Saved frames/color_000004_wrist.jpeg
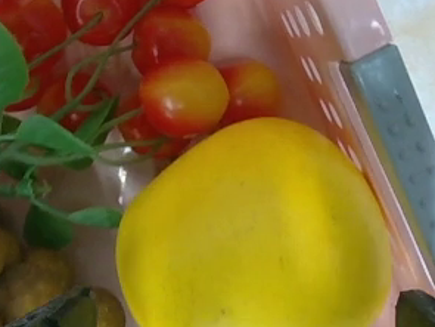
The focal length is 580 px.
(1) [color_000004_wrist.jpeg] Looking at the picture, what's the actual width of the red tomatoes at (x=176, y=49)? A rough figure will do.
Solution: The red tomatoes at (x=176, y=49) is roughly 15 mm across.
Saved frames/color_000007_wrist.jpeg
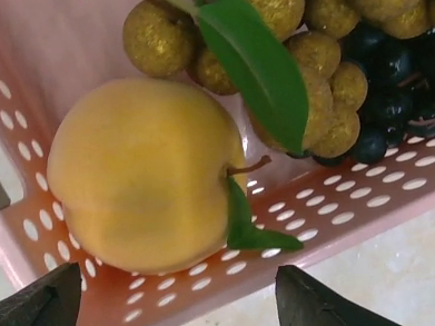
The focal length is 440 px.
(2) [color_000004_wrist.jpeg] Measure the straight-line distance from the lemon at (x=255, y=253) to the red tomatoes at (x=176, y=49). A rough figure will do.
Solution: Going straight from the lemon at (x=255, y=253) to the red tomatoes at (x=176, y=49) covers 73 mm.
